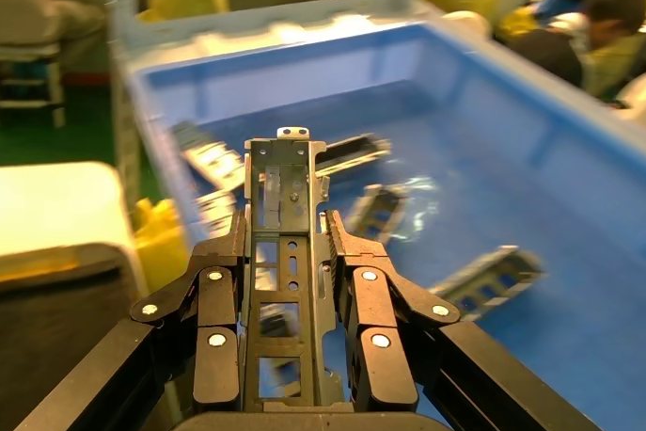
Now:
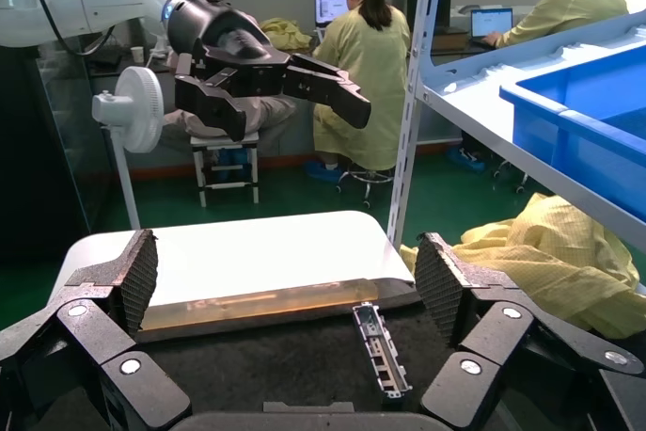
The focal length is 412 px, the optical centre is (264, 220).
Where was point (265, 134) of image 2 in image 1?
[70, 45]
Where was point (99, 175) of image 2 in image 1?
out of view
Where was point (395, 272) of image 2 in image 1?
[113, 235]
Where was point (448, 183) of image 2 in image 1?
hidden
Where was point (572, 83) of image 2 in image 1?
[209, 78]
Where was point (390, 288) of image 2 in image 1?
[92, 255]
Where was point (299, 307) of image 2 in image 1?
out of view
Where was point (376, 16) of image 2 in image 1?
out of view
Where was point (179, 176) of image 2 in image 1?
out of view
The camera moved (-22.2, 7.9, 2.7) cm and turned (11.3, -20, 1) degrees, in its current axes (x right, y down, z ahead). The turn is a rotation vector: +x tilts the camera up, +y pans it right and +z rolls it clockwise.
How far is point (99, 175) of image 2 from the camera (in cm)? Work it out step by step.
Match in image 1: out of view, so can't triangulate
Estimated depth: about 231.8 cm
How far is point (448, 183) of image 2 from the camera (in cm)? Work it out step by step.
Match in image 1: hidden, so can't triangulate
Estimated depth: about 257.7 cm
